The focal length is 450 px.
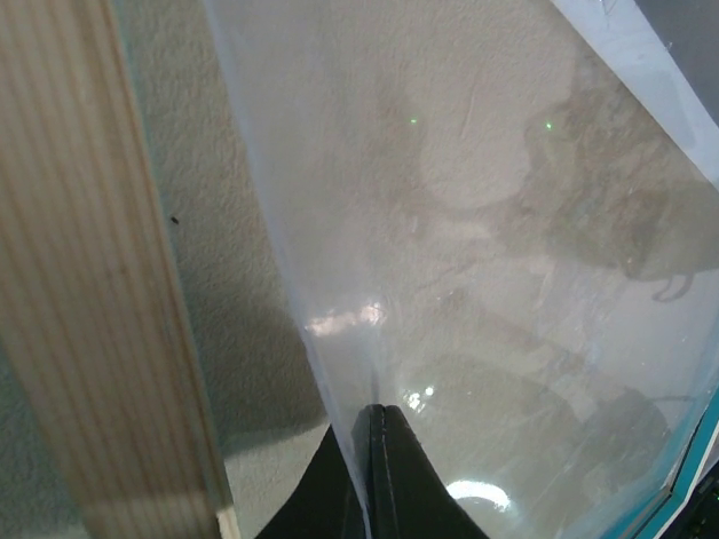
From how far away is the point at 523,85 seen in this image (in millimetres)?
98

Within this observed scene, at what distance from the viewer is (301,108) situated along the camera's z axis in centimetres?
7.1

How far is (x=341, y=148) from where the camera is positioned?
7.8 centimetres

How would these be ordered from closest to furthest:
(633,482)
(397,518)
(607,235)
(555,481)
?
(397,518), (607,235), (555,481), (633,482)

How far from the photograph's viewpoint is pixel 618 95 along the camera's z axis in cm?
12.2

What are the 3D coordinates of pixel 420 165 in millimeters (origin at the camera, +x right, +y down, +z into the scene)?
(12, -21, 89)

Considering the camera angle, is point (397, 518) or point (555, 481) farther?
point (555, 481)

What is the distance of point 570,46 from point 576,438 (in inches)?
6.76

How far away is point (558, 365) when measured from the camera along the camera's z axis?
6.38 inches

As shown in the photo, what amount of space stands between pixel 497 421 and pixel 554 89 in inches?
4.15

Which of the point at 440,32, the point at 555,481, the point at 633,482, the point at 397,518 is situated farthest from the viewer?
the point at 633,482

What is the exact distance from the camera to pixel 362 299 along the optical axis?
0.09 metres

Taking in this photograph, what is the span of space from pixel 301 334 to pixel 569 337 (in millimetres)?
112

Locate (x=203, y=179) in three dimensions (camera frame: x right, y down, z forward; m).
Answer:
(-0.023, -0.013, 0.066)

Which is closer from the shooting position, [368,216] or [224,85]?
[224,85]

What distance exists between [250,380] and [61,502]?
1.35 inches

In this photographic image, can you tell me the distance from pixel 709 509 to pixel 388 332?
0.57m

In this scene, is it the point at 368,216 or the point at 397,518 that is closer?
the point at 397,518

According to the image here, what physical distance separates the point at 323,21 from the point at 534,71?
5.4 centimetres

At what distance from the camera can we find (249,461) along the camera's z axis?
0.298ft

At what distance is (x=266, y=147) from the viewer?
0.231 feet

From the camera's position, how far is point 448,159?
9.3 cm

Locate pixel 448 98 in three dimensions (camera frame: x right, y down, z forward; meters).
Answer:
(0.017, -0.033, 0.087)
